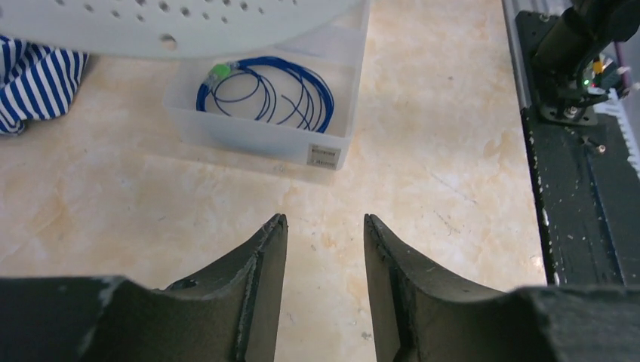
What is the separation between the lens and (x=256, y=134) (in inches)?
11.66

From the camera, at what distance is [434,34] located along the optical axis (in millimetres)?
442

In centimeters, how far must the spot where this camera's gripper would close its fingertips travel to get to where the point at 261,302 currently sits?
6.3

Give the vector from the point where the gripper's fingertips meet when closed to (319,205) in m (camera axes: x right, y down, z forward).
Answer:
(-0.005, 0.004, 0.166)

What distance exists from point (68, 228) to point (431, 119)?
1.237 ft

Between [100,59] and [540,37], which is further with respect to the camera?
[540,37]

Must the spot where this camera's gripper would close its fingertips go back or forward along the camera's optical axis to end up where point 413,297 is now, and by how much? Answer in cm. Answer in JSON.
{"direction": "back", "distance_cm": 8.4}

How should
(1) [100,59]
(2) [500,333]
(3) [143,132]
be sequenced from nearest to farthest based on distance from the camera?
(2) [500,333], (3) [143,132], (1) [100,59]

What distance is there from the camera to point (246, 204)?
0.31 m

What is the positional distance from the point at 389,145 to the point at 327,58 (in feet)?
0.45

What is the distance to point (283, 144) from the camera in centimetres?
30.4

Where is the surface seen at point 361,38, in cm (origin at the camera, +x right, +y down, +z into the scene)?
(4.0, -15.9, 36.2)

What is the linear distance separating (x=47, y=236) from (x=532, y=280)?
435 millimetres

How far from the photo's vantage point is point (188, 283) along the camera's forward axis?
0.07m

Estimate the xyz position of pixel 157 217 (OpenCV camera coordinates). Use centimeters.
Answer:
(-15.3, 3.3, 29.5)

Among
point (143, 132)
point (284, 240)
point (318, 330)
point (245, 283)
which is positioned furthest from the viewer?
point (143, 132)

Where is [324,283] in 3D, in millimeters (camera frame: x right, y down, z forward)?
(0, 89, 282)

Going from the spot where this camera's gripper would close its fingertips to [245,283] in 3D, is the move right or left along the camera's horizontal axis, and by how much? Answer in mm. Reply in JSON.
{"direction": "left", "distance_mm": 18}

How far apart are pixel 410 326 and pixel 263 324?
0.05m

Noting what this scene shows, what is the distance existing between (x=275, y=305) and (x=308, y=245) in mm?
182

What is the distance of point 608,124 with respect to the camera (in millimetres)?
388

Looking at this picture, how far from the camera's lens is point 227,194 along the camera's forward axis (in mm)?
311

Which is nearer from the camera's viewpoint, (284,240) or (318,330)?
(284,240)

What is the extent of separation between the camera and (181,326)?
0.160 ft

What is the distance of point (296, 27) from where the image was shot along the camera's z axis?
0.10 meters

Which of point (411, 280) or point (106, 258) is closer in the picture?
point (411, 280)

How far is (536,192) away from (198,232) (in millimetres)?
348
